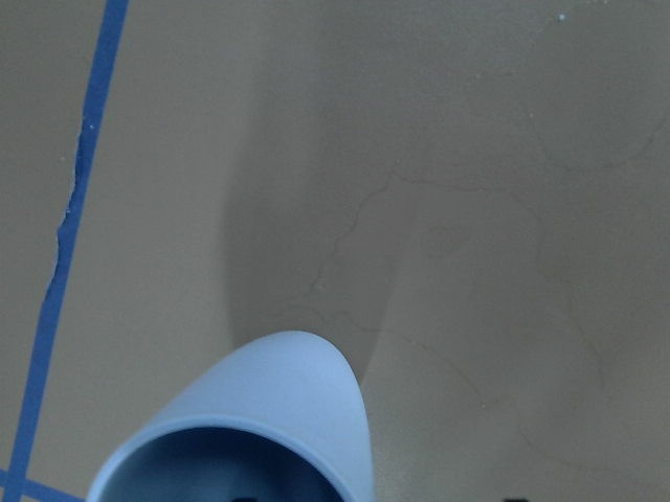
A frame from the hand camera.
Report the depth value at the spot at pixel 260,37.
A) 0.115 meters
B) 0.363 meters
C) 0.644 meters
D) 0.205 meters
D) 0.205 meters
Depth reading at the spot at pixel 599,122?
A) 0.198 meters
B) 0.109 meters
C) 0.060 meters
A) 0.198 meters
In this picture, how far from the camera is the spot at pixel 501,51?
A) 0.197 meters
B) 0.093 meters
A) 0.197 meters
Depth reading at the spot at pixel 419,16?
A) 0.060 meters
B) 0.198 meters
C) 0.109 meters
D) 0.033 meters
B) 0.198 meters
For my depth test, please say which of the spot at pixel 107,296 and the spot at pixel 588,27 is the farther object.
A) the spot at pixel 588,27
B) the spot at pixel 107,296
B) the spot at pixel 107,296
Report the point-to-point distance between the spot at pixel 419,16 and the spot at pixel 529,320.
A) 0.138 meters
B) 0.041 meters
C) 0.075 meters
A) 0.138 meters
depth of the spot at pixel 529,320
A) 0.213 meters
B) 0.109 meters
A) 0.213 meters
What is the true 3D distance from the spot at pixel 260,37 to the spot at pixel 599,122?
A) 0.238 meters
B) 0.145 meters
B) 0.145 meters
